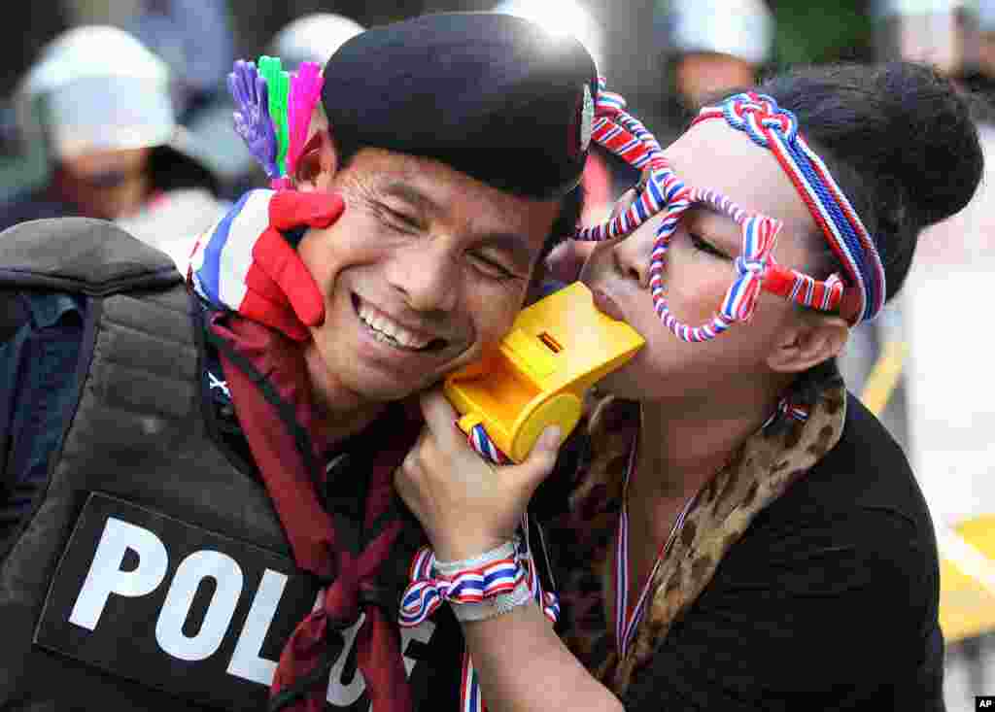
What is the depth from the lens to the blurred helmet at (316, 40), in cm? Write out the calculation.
Opposite edges: (286, 67), (346, 16)
Actual size parallel to the image plane ≈ 30.0 cm
Size in pixels = √((346 − 286)² + (67 − 16)²) = 79 px
Focal length ≈ 1350 px
Distance = focal length × actual size ÷ size in pixels = 1350 × 30.0 ÷ 79 = 512.7 cm
